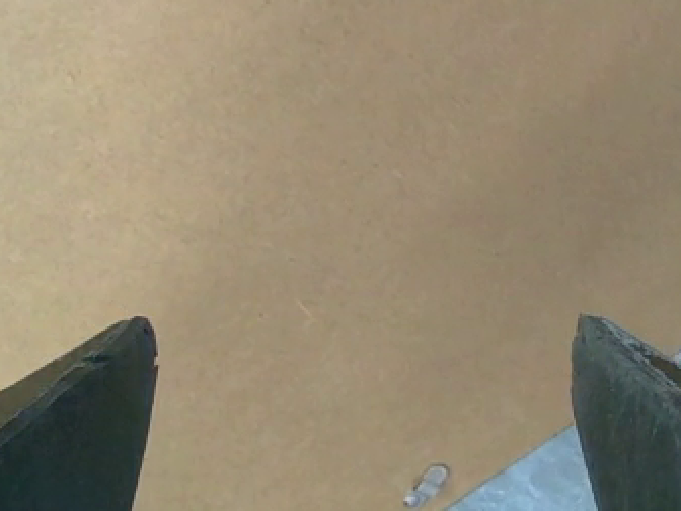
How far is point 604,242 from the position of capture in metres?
0.283

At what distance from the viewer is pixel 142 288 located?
27.2 centimetres

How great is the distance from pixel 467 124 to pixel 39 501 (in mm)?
185

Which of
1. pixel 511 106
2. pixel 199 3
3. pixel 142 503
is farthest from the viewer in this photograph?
pixel 142 503

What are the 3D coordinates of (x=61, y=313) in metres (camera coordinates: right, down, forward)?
(-0.086, 0.018, 0.273)

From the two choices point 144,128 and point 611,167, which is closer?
point 144,128

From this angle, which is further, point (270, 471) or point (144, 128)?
point (270, 471)

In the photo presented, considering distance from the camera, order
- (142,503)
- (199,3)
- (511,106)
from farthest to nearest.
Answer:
(142,503)
(511,106)
(199,3)

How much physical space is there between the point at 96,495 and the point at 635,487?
0.072 m

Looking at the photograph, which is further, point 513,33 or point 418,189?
point 418,189

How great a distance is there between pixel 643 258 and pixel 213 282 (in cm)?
14.0

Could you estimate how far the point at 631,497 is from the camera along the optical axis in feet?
0.378

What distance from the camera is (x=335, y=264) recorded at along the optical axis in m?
0.275

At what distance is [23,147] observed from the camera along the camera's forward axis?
247 mm

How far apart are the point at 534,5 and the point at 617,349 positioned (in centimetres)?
14.6

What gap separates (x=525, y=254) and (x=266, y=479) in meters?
0.122

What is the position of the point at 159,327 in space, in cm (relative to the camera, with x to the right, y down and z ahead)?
(-5.7, 2.3, 27.9)

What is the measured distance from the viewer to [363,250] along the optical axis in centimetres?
27.5

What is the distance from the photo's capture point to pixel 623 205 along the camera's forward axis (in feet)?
0.907

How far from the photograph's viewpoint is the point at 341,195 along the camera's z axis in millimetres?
264

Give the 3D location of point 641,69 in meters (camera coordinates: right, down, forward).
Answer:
(0.089, -0.055, 0.254)

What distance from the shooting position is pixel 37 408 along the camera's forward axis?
101mm
